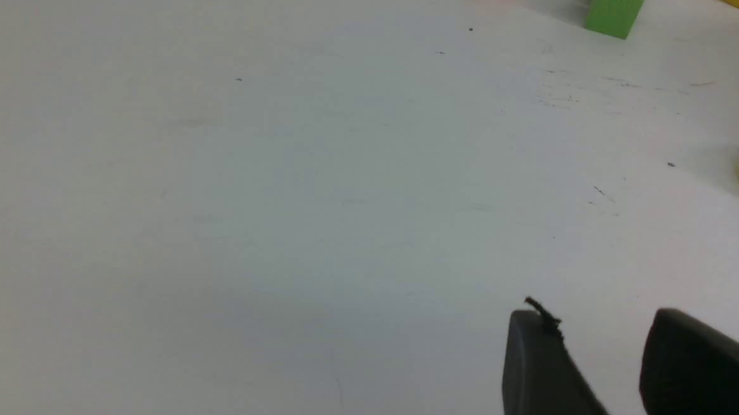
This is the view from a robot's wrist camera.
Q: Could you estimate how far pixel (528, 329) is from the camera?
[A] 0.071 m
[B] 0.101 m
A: [B] 0.101 m
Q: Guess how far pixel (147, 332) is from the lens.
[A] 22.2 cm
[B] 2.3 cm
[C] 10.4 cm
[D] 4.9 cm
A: [A] 22.2 cm
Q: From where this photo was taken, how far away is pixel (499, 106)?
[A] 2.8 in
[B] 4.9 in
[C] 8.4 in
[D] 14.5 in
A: [D] 14.5 in
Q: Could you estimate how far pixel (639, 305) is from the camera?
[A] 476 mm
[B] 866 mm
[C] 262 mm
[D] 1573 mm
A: [C] 262 mm
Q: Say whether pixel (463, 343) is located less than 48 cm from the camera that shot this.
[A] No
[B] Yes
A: [B] Yes
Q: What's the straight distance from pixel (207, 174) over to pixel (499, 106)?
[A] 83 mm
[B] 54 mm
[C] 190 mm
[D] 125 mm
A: [C] 190 mm
